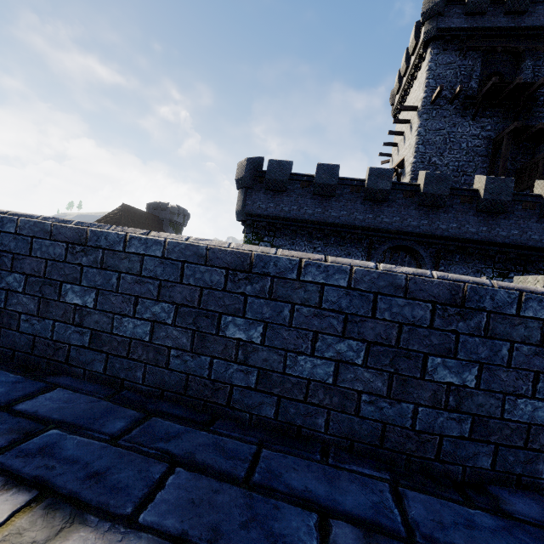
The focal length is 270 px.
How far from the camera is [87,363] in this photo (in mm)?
1764

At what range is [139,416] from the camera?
4.84ft

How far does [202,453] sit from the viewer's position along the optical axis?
124 centimetres

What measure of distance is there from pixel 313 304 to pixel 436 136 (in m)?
24.4

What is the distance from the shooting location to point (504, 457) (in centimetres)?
138

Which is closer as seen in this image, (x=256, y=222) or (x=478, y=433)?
(x=478, y=433)

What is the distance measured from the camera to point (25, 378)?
5.45 feet

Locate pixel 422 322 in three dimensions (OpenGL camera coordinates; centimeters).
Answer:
(77, -26, -139)

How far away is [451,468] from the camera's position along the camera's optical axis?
4.52 ft

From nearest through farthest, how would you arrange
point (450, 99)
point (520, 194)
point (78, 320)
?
1. point (78, 320)
2. point (520, 194)
3. point (450, 99)

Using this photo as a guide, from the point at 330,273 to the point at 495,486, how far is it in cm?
135

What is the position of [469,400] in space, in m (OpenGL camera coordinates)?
(1.00, -0.65, -1.38)

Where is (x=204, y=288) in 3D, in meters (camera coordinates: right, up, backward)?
(-0.40, -0.10, -1.62)

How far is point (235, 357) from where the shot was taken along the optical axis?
1.58 meters

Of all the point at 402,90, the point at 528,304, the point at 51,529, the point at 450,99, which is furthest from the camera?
the point at 402,90

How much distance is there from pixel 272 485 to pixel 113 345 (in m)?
1.25

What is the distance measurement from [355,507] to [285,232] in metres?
16.8

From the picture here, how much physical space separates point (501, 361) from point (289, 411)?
44.0 inches

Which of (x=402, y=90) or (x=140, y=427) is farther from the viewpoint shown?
(x=402, y=90)

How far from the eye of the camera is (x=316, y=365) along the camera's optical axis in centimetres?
149

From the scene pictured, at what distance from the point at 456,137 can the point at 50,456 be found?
2593 centimetres

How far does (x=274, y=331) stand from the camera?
154cm

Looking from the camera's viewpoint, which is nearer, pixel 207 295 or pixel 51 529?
pixel 51 529
